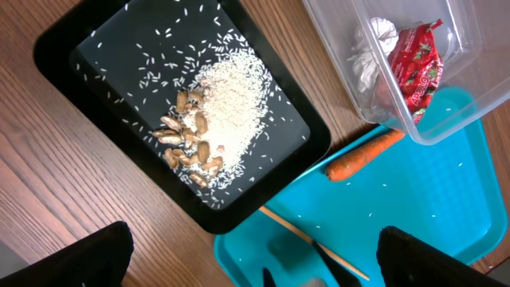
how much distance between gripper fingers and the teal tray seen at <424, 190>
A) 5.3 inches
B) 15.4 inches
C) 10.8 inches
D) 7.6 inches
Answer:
B
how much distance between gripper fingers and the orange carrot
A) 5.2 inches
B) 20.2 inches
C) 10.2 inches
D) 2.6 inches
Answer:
C
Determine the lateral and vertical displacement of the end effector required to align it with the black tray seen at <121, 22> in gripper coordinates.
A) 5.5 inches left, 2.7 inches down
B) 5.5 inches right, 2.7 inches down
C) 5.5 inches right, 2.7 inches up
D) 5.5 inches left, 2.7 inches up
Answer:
D
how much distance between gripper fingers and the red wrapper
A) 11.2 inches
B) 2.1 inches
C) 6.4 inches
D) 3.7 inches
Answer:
A
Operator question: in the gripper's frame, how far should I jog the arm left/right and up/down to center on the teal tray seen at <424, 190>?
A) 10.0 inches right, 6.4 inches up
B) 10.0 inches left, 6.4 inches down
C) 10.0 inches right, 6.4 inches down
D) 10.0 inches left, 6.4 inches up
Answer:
C
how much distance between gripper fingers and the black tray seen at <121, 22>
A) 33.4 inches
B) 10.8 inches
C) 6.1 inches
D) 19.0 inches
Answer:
B
